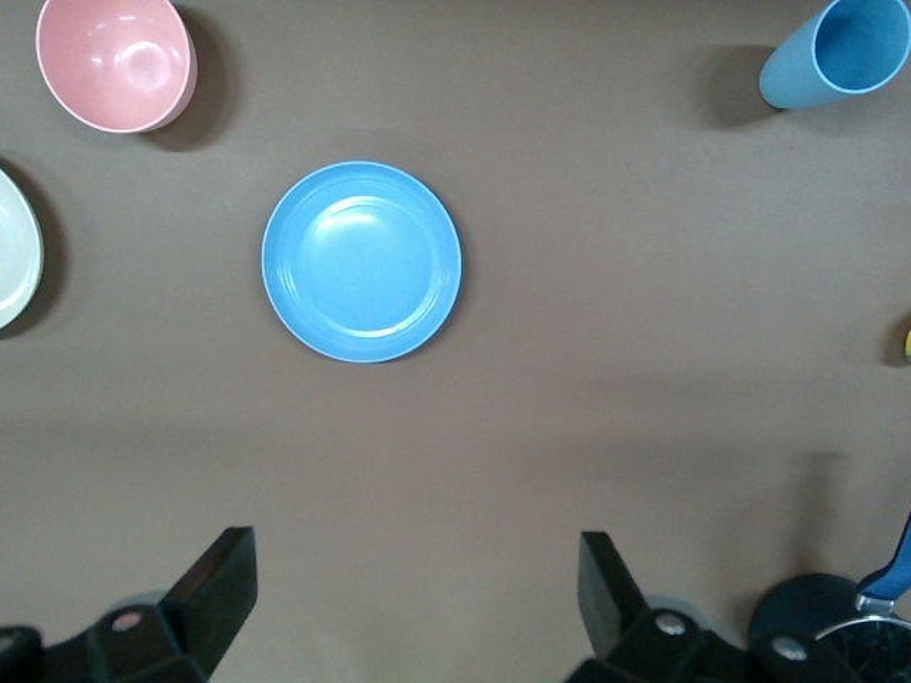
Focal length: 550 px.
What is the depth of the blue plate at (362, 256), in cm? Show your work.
True span ≈ 19.8 cm
Opposite edges: (290, 191), (432, 333)
Apparent span = √((432 − 290)² + (333 − 191)²) = 201 px
Depth = focal length × true span ÷ apparent span = 550 × 19.8 ÷ 201 = 54.2 cm
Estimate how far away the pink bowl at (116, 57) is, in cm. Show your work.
True span ≈ 13.7 cm
Opposite edges: (40, 66), (195, 66)
Apparent span = 195 − 40 = 155 px
Depth = focal length × true span ÷ apparent span = 550 × 13.7 ÷ 155 = 48.6 cm
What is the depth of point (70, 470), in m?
0.61
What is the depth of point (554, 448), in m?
0.60
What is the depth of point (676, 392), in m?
0.58
